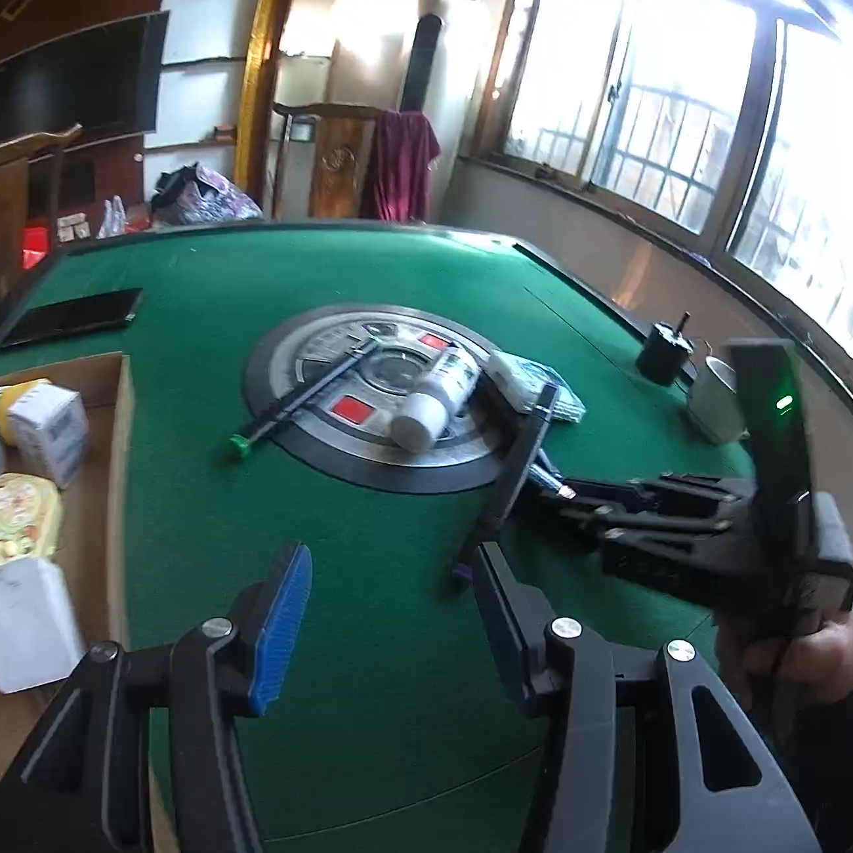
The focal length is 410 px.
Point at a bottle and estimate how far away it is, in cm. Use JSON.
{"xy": [444, 389], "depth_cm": 24.0}
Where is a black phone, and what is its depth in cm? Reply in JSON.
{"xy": [112, 309], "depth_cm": 29.9}
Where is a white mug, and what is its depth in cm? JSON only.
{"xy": [714, 410], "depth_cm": 30.9}
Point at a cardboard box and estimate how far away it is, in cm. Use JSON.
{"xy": [83, 555], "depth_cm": 14.9}
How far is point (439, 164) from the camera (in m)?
1.628
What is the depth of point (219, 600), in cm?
15.8
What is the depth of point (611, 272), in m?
1.165
